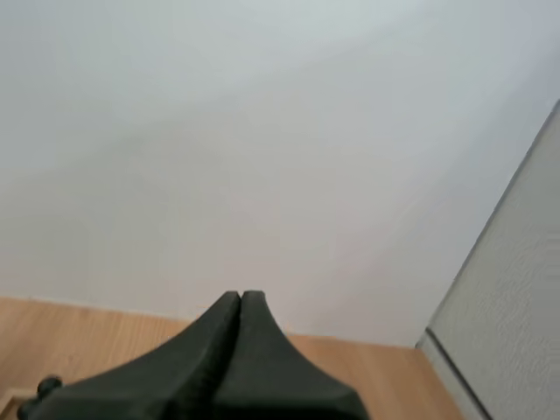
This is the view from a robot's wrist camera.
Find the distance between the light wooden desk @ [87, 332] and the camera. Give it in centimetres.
That's 44 centimeters.
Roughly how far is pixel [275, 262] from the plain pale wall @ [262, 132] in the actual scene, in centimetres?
Looks like 18 centimeters.
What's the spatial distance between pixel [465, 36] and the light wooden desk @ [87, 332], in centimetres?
Close to 58 centimeters.
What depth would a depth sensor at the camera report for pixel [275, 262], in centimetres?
Maybe 48 centimeters.
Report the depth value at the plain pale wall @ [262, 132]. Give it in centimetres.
Depth: 40 centimeters.
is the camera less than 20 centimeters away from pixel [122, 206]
no
